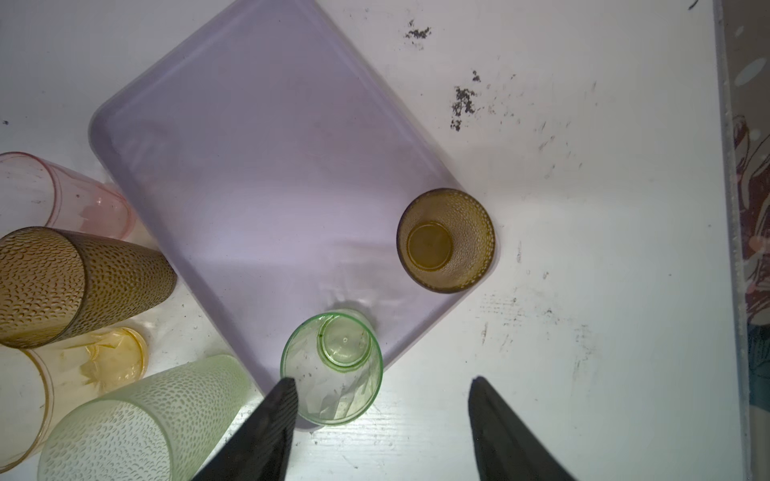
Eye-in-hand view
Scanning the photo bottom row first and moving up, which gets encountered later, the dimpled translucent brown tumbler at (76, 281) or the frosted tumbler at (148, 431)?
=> the dimpled translucent brown tumbler
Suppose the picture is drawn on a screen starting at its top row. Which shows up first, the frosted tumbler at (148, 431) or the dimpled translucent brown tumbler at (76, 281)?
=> the dimpled translucent brown tumbler
